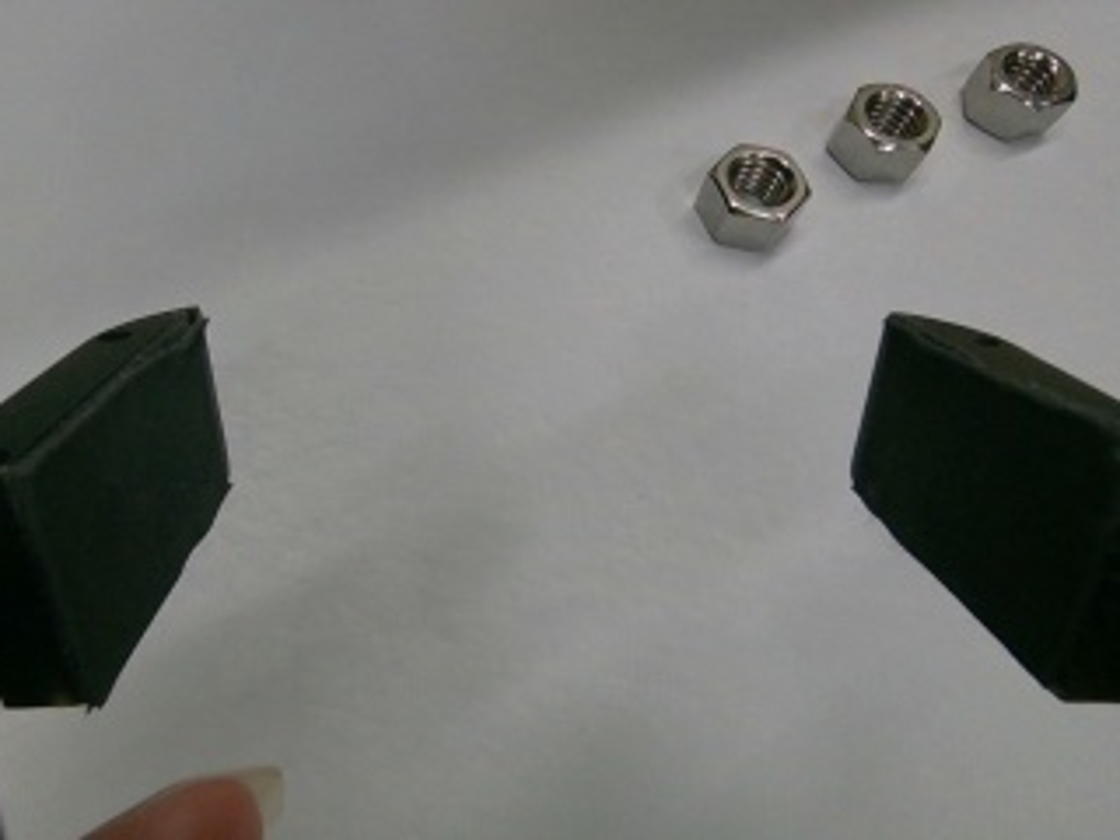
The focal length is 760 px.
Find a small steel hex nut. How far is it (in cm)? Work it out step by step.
Position in the image: (880, 145)
Edge pixels: (859, 180), (910, 92)
Size in pixels = √((910 − 859)² + (180 − 92)²) = 102 px
Real size ≈ 2.4 cm
Depth = focal length × real size ÷ size in pixels = 760 × 2.4 ÷ 102 = 17.9 cm
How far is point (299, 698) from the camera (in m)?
0.13
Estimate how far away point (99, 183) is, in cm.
17.7
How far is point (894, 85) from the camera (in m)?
0.18
